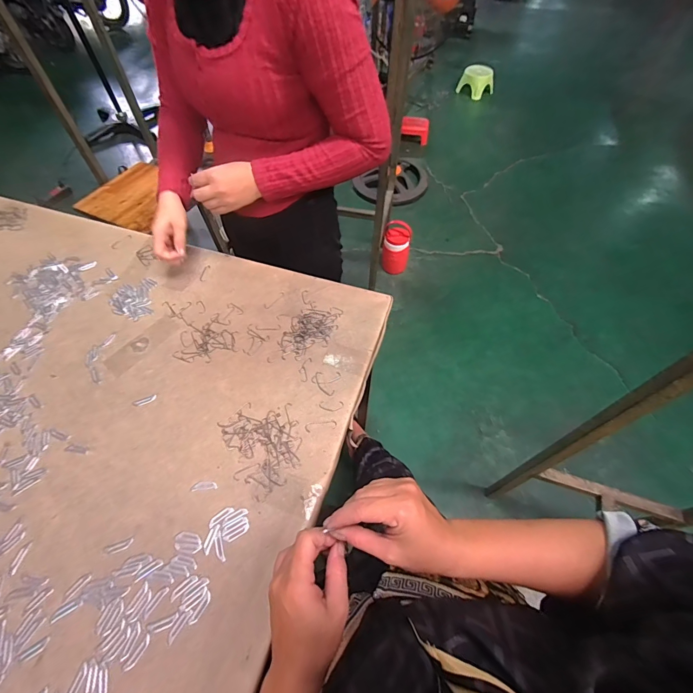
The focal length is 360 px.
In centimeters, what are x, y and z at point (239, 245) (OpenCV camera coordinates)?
(-23.3, -22.0, 77.1)

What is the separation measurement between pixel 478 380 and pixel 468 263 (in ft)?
2.212

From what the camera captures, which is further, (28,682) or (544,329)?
(544,329)

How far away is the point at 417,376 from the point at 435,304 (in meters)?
0.360

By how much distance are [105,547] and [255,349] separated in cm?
33.7

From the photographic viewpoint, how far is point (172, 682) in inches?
15.15

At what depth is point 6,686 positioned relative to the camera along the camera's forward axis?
38.4 centimetres

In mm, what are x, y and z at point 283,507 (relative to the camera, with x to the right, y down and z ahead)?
(-86, 217, 480)

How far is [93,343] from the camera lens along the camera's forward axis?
2.058 ft

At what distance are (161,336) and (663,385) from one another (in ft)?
2.710

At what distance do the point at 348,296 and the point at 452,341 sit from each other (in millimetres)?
1007

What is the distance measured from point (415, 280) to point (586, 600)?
5.587ft

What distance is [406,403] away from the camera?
1422mm

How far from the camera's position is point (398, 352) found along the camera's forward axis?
1542 millimetres

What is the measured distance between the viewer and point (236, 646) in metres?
0.399

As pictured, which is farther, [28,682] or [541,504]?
[541,504]

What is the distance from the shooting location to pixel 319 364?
0.601 meters

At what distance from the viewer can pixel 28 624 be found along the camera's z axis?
413mm

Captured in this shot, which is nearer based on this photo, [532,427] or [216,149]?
[216,149]

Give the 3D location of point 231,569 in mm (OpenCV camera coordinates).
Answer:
(-143, 277, 441)

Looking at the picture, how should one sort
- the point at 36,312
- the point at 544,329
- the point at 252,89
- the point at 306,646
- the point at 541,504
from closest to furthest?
the point at 306,646 → the point at 252,89 → the point at 36,312 → the point at 541,504 → the point at 544,329

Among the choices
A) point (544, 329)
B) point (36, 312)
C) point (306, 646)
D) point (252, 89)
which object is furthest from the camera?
point (544, 329)

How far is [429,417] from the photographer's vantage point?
1396mm
